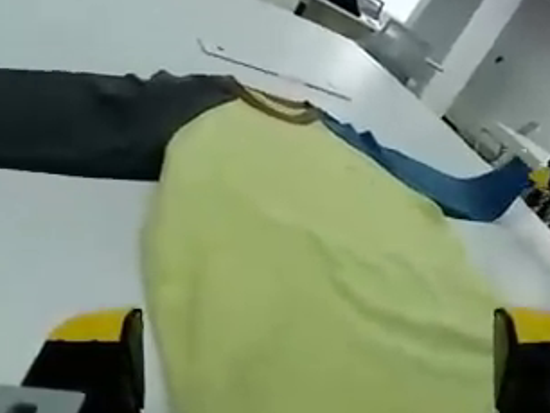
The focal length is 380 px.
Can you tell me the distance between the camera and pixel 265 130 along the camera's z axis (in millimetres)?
388

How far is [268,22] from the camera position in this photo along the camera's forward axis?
0.827 meters

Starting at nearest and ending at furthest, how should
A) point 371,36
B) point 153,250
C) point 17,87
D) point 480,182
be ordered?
point 153,250
point 17,87
point 480,182
point 371,36

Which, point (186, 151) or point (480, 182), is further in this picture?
point (480, 182)

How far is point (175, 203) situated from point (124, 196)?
3.4 centimetres

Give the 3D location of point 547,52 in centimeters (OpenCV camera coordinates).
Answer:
(348.9, -188.4, 365.2)

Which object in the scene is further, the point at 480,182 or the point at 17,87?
the point at 480,182

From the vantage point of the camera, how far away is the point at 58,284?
16.6cm

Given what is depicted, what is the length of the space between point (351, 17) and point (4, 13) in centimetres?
267.5

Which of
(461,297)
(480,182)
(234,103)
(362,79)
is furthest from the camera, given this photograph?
(362,79)

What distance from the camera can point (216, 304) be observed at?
0.674 ft

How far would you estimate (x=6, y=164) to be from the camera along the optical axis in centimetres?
19.5

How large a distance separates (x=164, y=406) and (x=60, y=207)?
0.126m

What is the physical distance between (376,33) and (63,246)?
3018 millimetres

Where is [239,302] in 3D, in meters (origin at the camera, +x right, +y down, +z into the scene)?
(-0.021, 0.056, 0.214)

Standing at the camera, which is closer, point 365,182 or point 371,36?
point 365,182

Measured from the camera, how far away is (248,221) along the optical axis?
269mm

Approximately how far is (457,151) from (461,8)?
3.690 meters

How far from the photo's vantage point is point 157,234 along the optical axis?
0.223 meters

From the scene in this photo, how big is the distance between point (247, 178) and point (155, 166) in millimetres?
77

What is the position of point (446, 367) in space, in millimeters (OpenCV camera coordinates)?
(122, 123, 243)

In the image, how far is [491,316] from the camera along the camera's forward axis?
314 millimetres

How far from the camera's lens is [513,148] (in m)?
2.009
